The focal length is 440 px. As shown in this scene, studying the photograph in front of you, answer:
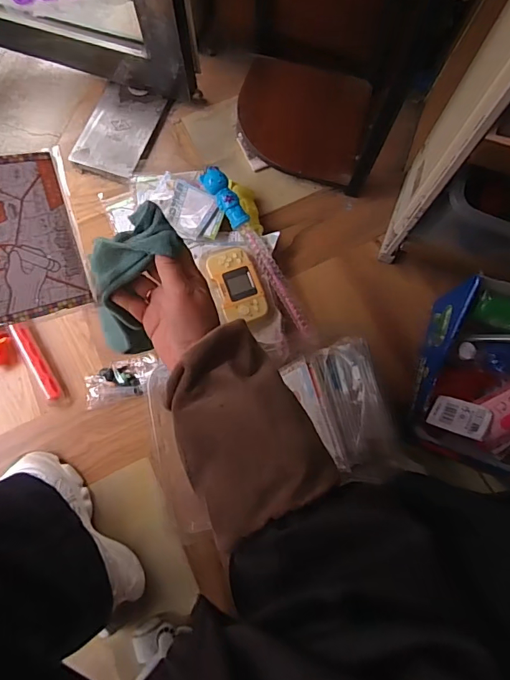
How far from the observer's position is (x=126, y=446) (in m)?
0.718

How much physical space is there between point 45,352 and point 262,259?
393 millimetres

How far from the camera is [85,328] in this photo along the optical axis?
74.3 cm

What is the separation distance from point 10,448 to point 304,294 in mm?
537

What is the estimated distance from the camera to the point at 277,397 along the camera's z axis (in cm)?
35.6

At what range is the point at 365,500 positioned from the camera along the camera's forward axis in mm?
320

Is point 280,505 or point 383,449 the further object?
point 383,449

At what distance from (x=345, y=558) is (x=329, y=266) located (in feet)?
1.763

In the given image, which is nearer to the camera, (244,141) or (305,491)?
(305,491)

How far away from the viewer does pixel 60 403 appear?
2.366 feet

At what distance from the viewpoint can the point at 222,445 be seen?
1.115 ft

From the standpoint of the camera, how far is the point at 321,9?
30.46 inches

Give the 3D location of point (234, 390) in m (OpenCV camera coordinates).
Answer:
(-0.017, 0.037, 0.351)

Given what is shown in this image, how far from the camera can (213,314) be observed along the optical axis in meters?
0.396

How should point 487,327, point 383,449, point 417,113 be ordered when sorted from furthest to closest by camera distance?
point 417,113
point 487,327
point 383,449

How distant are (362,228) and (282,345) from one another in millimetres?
267

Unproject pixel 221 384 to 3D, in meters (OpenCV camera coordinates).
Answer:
(-0.027, 0.033, 0.355)

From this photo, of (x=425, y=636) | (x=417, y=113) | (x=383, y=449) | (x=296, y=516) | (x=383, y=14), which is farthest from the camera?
(x=417, y=113)

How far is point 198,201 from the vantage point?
2.486ft

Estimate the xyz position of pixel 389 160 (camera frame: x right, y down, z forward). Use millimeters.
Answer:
(251, -339, 804)

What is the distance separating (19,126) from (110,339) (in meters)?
0.563

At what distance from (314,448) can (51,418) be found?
520mm
